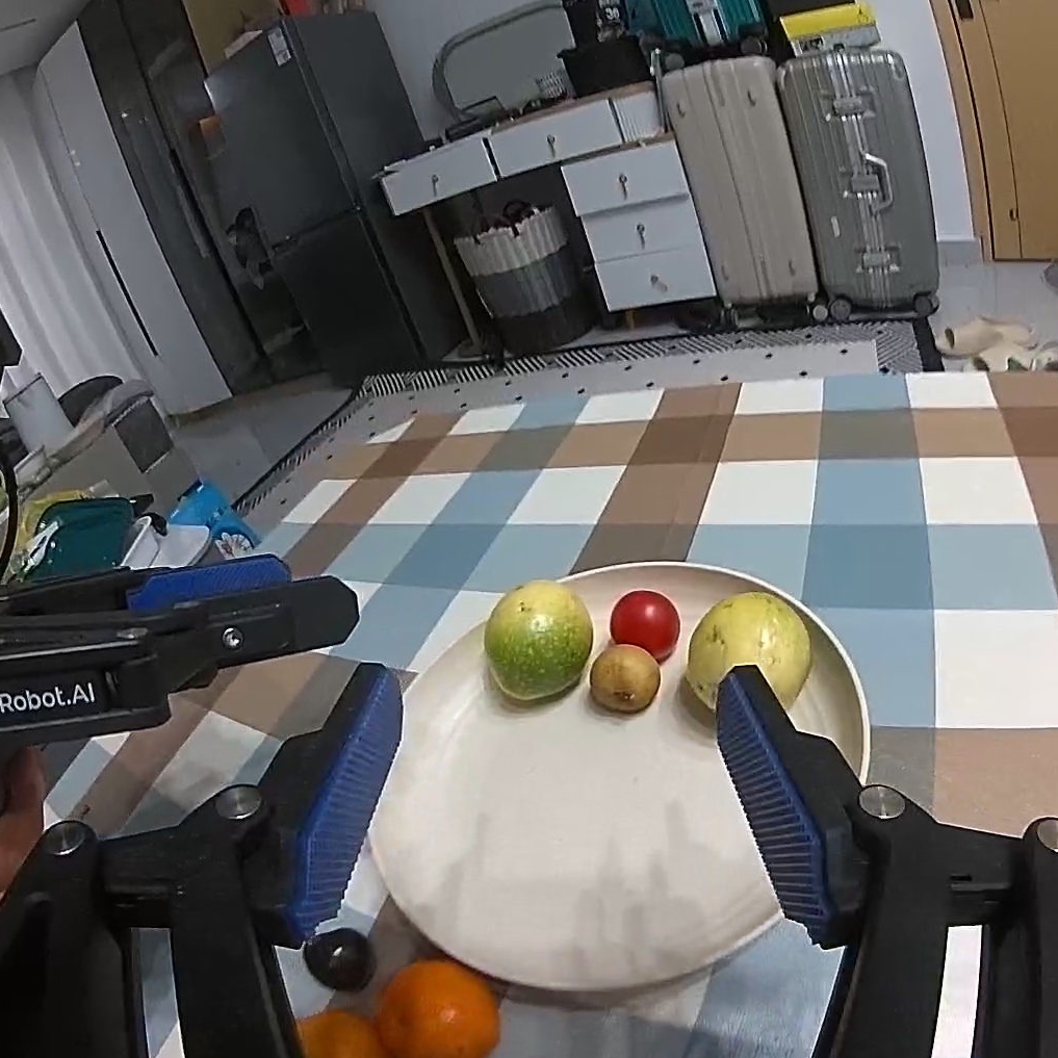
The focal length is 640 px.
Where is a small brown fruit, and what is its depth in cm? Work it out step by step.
Position in the image: (623, 671)
Endpoints: (590, 679), (660, 679)
Size in the image = 660 − 590 = 70 px
True size ≈ 2.8 cm
Depth = focal length × true size ÷ size in the image = 640 × 2.8 ÷ 70 = 25.6 cm
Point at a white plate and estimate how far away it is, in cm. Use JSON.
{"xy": [560, 845], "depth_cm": 22.1}
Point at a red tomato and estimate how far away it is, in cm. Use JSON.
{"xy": [646, 619], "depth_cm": 26.9}
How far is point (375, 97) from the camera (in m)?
1.873
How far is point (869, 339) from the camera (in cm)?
143.9
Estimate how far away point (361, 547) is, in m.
0.453
